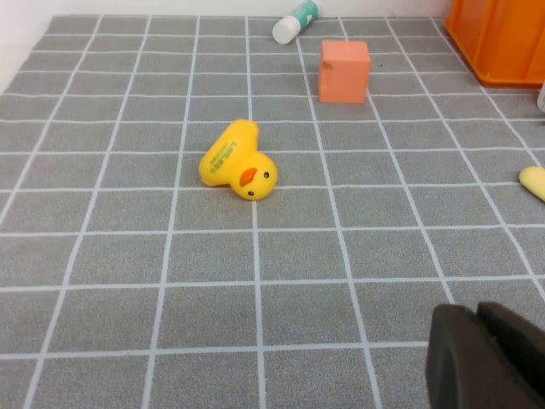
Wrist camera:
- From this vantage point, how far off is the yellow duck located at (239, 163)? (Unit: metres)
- Its depth is about 0.300 m.
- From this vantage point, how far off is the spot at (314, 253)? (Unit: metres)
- Its depth is about 0.286 m.
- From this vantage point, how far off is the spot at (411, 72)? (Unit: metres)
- Its depth is about 0.462 m.
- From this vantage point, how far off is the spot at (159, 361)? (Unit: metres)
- Its depth is about 0.233 m.
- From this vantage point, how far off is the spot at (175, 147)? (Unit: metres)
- Its depth is about 0.364 m.
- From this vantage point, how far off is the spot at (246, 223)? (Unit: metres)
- Its depth is about 0.304 m.
